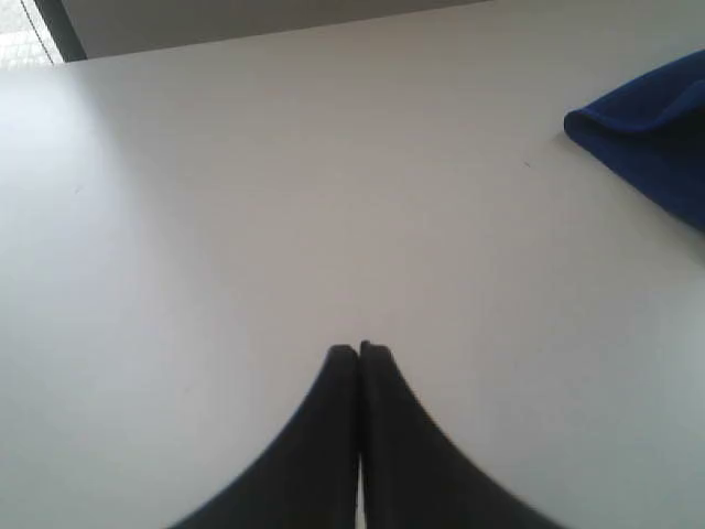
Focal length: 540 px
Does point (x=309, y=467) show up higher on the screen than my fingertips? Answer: No.
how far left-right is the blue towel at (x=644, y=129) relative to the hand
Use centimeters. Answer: Estimate: 20.2 centimeters to the right.
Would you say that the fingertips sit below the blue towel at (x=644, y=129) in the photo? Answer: Yes.
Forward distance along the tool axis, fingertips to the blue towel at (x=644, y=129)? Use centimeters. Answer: Estimated 28.1 centimeters.
